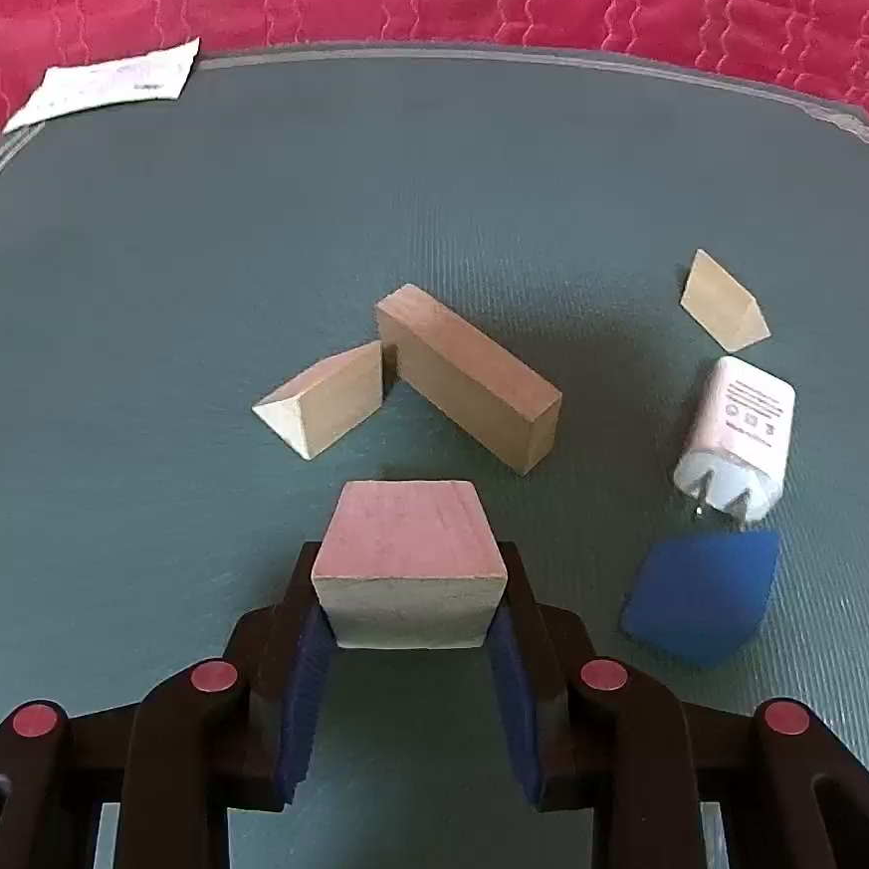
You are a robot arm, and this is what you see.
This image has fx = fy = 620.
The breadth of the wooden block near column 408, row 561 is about 3.2 cm.
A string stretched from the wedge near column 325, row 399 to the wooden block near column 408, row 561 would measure 7.3 cm.
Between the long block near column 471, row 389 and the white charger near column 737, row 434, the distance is 7.6 cm.
